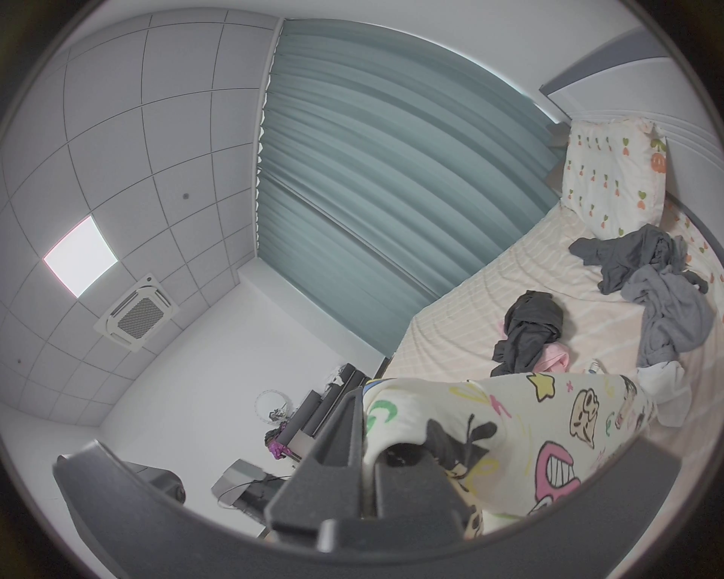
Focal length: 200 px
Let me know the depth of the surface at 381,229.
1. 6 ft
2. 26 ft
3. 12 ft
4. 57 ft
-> 1
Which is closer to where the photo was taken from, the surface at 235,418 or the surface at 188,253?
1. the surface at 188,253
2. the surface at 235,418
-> 1
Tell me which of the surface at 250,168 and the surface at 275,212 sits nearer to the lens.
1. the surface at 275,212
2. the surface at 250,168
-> 2
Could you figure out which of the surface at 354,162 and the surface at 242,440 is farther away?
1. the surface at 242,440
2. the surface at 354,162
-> 1
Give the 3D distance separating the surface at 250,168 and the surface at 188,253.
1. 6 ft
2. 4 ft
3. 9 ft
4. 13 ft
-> 2
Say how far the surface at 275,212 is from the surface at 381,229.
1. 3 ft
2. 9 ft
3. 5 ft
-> 3
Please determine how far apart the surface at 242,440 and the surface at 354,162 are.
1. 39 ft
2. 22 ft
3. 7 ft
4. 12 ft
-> 4
